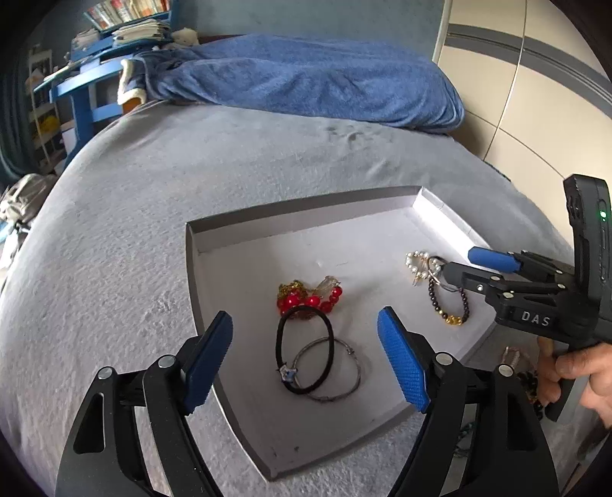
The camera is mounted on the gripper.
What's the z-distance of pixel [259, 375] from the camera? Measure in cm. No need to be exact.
14
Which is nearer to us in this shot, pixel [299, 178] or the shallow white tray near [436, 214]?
shallow white tray near [436, 214]
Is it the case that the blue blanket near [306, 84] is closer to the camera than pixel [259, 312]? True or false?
false
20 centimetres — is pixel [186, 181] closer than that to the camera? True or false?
false
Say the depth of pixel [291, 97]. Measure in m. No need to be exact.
0.68
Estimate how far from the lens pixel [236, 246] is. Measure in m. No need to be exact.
0.21
